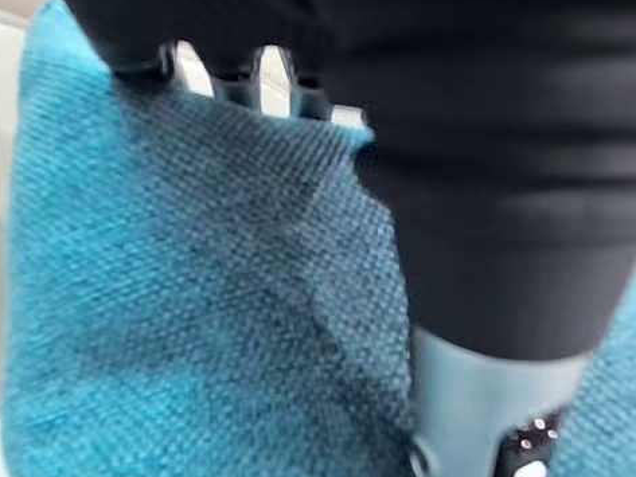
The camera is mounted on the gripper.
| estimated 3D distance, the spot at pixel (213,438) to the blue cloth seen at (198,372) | 1.7 cm |
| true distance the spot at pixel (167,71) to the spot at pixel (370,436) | 11.3 cm |
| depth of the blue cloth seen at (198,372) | 10.5 cm |
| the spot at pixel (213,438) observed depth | 9.9 cm |
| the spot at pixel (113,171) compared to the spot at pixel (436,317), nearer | the spot at pixel (436,317) |
